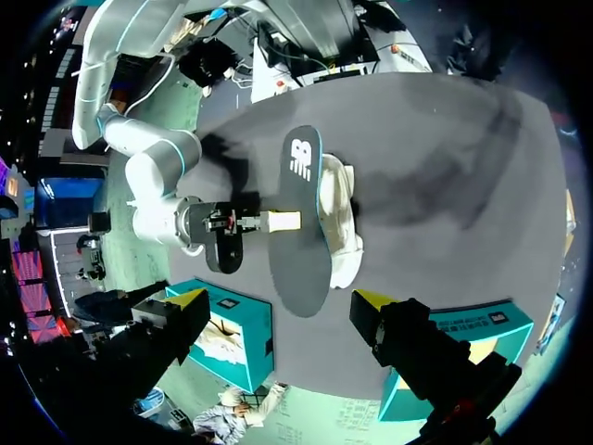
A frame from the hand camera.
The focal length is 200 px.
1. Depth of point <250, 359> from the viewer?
approximately 0.440m
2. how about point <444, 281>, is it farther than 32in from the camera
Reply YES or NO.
NO
